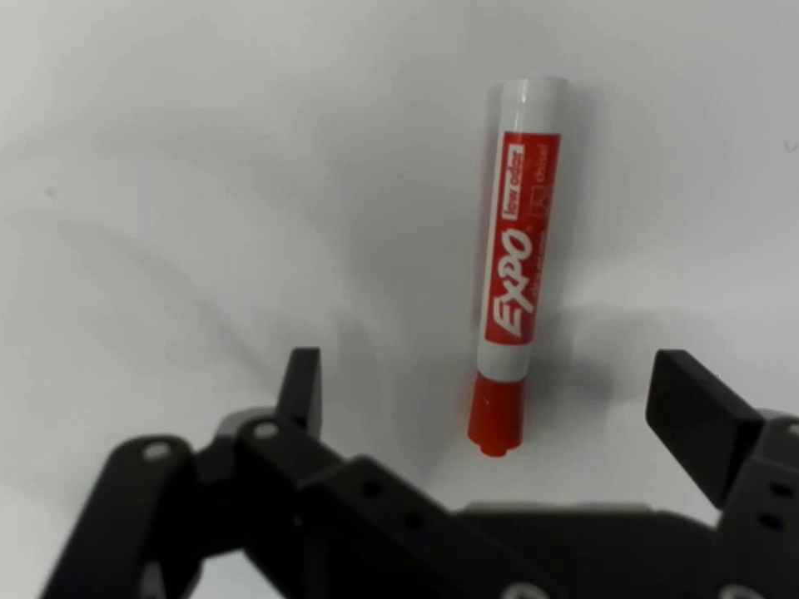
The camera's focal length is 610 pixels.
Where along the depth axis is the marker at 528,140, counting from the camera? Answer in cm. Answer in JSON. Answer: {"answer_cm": 17.2}
